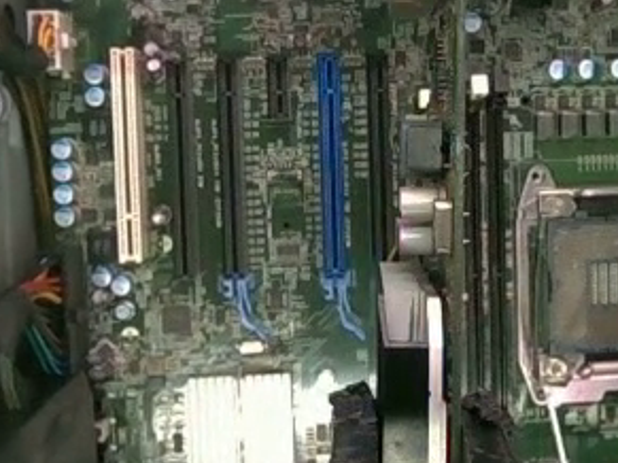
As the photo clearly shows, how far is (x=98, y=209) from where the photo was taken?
0.351 metres

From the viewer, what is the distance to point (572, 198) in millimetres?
348

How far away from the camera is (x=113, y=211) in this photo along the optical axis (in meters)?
0.351

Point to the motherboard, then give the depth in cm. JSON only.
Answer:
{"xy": [253, 219], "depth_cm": 35.3}

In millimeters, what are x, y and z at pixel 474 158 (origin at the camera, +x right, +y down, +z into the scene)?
(70, -31, 346)

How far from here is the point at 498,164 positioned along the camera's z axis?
0.346 metres

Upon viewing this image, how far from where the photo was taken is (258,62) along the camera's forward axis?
13.58 inches

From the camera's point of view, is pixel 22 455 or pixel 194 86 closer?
pixel 22 455

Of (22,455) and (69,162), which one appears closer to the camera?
(22,455)

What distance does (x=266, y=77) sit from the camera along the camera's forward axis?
346 mm

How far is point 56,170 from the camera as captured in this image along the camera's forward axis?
0.345m

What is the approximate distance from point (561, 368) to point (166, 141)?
192 millimetres

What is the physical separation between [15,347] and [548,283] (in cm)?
21.0

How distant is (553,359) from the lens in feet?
1.164

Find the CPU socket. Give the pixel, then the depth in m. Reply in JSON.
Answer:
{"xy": [610, 283], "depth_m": 0.352}

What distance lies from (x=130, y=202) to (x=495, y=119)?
0.504ft

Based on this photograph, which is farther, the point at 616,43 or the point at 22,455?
the point at 616,43

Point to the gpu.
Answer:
[432,347]

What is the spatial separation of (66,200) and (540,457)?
22.6 centimetres

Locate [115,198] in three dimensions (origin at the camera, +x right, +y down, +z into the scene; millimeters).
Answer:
(-77, -14, 344)
